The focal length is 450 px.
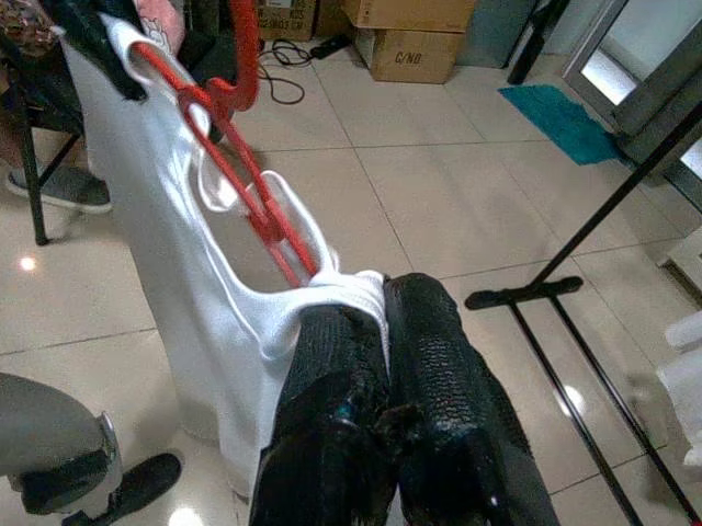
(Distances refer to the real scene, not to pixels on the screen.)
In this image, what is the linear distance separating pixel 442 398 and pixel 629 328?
1.35m

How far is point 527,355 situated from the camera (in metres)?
1.05

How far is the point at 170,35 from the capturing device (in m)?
0.87

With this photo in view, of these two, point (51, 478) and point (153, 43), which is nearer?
point (153, 43)

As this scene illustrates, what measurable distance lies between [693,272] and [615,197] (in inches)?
24.07

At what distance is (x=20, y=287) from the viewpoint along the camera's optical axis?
3.104 feet

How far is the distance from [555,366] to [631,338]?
0.28 metres

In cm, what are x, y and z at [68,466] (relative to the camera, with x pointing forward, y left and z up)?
(43.7, 28.0, -20.6)

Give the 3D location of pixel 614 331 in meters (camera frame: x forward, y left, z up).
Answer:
(1.162, -0.696, -0.192)

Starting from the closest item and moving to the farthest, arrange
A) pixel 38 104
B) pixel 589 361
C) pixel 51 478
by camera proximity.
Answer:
1. pixel 51 478
2. pixel 38 104
3. pixel 589 361

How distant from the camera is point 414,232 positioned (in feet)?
3.99

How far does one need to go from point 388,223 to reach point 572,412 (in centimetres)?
63.6

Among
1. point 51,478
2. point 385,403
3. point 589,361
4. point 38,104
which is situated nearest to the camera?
point 385,403

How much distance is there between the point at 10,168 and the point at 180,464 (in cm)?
83.7

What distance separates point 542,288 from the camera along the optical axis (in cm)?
115.4

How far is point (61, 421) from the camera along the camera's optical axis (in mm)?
409

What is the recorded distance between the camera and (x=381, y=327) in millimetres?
75

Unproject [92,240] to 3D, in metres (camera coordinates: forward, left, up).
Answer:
(1.048, 0.616, 0.043)

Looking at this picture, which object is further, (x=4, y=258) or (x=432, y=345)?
(x=4, y=258)

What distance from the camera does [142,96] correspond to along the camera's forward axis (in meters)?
0.24

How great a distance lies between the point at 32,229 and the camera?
3.388ft

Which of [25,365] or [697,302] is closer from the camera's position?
[25,365]

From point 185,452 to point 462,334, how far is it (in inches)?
35.41
